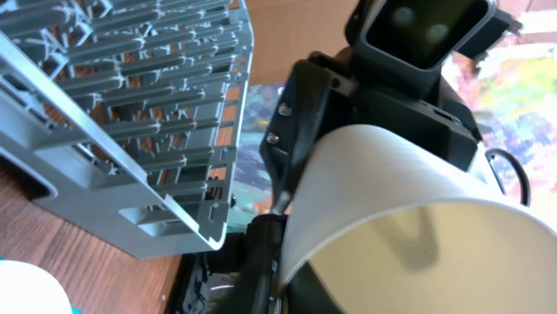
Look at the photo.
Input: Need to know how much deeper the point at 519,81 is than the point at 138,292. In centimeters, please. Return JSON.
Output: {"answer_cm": 53.2}
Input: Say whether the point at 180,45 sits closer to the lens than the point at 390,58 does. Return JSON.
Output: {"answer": false}
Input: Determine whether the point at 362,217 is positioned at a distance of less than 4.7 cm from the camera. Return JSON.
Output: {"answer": false}
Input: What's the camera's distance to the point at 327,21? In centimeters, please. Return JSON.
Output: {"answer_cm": 78.7}
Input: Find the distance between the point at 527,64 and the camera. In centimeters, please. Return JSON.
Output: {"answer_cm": 83.9}
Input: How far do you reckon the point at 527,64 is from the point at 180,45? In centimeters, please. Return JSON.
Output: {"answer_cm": 98.8}
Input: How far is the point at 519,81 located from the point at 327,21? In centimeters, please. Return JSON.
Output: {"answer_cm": 63.3}
